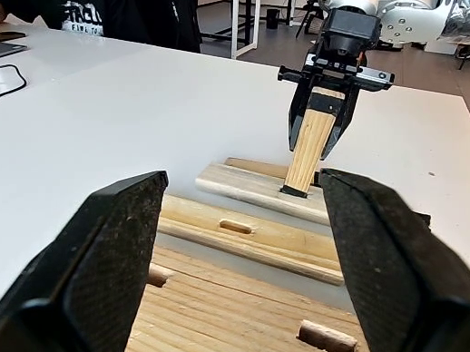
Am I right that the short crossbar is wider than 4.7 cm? no
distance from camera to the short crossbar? 24.8 cm
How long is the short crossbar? 10.5 cm
